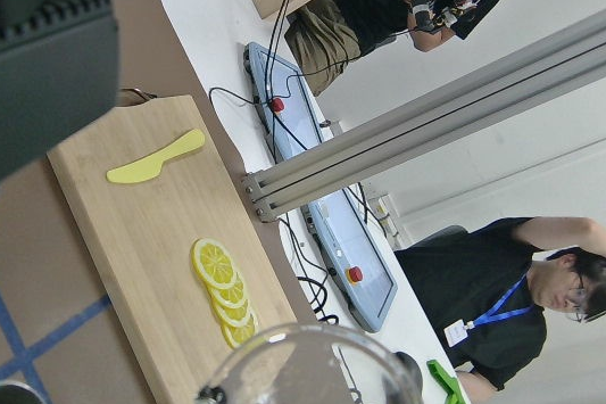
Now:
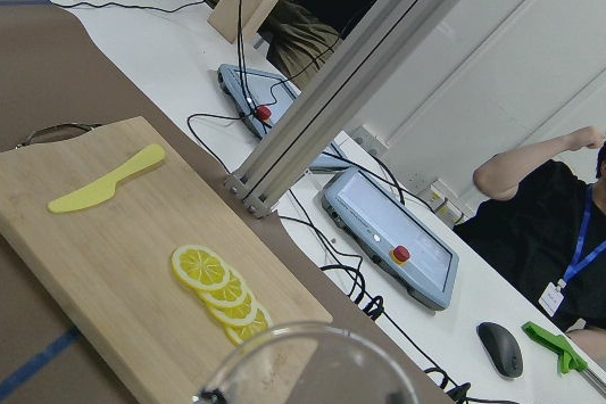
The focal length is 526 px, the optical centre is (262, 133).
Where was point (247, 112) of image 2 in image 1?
[262, 99]
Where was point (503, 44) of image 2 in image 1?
hidden
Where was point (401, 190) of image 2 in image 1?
[367, 210]
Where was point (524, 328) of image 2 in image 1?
[429, 364]
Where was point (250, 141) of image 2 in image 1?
[256, 127]
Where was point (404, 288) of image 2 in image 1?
[346, 304]
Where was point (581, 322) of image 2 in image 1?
[470, 365]
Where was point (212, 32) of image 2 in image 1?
[248, 2]
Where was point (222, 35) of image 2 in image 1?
[256, 8]
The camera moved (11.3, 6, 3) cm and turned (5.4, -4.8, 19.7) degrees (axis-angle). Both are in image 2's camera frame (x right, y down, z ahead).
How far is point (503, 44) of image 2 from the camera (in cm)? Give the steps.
In image 1: hidden, so can't triangulate
Depth ≈ 224.5 cm
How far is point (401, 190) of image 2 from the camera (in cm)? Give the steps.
In image 1: (367, 210)
Lens distortion: small
With the camera's turn undone = (367, 210) rotated by (-5.4, 4.8, -19.7) degrees = (444, 213)
Parallax in x = 444 − 401 = 43 px
Pixels from centre = 444 − 262 = 182 px
Depth = (focal length × move right − pixels from centre × move ahead) ÷ parallax = (526 × 11.3 − 182 × 3) ÷ 43 = (5943.8 − 546) ÷ 43 = 5397.8 ÷ 43 = 125.5 cm
